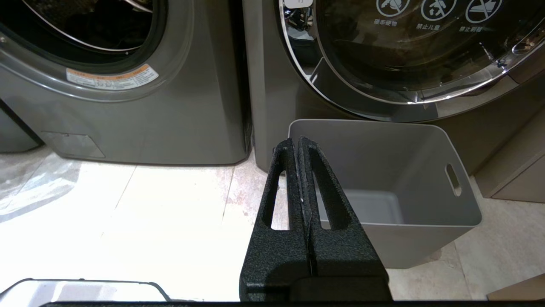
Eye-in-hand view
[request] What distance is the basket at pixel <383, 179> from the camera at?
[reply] 0.775 meters.
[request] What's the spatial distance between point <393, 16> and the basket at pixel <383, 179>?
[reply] 0.448 meters.
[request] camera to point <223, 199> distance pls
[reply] 0.837 meters.
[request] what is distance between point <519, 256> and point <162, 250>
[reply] 0.950 meters.
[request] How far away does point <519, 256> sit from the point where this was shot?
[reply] 0.710 meters.
